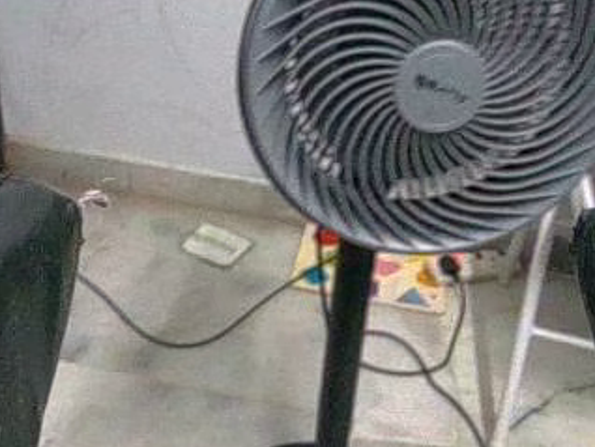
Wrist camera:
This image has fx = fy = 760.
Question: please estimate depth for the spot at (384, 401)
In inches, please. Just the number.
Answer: 45.4

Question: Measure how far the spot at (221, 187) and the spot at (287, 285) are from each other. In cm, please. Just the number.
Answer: 25.0

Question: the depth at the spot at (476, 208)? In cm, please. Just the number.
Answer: 54.4

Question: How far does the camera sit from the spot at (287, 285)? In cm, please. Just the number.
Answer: 133.4

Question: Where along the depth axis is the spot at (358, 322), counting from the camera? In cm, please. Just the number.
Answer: 74.9

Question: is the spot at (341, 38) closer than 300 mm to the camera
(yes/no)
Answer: No.

